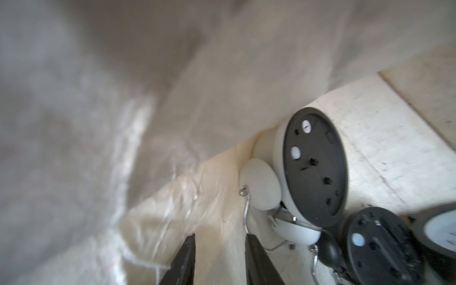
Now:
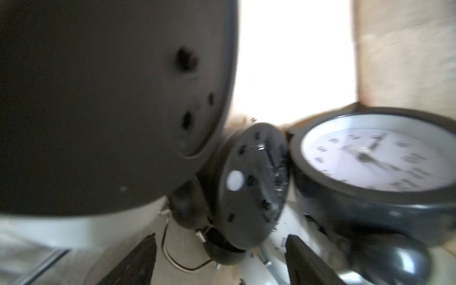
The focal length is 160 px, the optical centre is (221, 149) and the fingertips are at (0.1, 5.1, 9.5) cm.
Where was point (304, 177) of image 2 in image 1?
[433, 254]
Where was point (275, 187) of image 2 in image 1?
[405, 262]
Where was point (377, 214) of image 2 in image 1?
out of view
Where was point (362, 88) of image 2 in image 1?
out of view
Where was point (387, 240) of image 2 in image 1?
out of view
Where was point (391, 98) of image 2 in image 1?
out of view
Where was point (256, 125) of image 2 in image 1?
[369, 208]
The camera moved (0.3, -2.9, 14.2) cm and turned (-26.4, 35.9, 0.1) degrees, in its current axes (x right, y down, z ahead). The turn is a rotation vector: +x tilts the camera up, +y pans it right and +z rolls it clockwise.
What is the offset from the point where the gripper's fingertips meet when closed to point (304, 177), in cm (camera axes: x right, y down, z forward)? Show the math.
Same point in image 1: (433, 254)
Lens distortion: small
Without the rotation = (433, 254) rotated by (26.4, -35.9, -0.1) degrees = (260, 148)
Shift in x = 260 - 304 = -44 px
Pixels from centre = 260 - 221 = 39 px
Depth = (focal length * move right - pixels from centre * move ahead) / shift = (160 * 0.3 - 39 * 14.2) / (-44) = (48 - 553.8) / (-44) = -505.8 / (-44) = 11.5 cm
Right of the camera = (x - centre x) * depth / focal length = (304 - 221) * 11.5 / 160 = 6.0 cm
Down from the camera = (y - centre y) * depth / focal length = (177 - 149) * 11.5 / 160 = 2.0 cm
Offset = (right, down, depth) - fingertips = (6.0, 2.0, 11.5) - (0.1, 5.1, 9.5) = (5.9, -3.1, 2.0) cm
Would the fingertips close on that exact spot? no
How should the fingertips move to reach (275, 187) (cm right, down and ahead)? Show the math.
Same point in image 1: (405, 262)
Lens distortion: small, but non-square pixels can throw off triangulation
Depth ≈ 12.1 cm
Right of the camera ≈ 4.0 cm
Down from the camera ≈ 2.7 cm
Offset = (right, down, depth) - fingertips = (4.0, 2.7, 12.1) - (0.1, 5.1, 9.5) = (3.9, -2.4, 2.6) cm
Would the fingertips close on that exact spot? no
